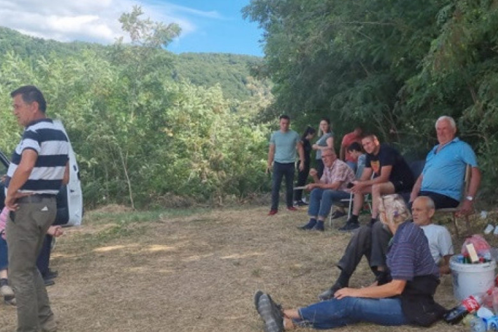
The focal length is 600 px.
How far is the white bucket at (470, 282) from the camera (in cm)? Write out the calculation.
Opposite edges: (449, 266), (496, 266)
Physical size: about 33.3 cm
Size in pixels = 496 - 449 = 47 px
Depth = focal length * physical size / size in pixels = 600 * 33.3 / 47 = 425.1 cm
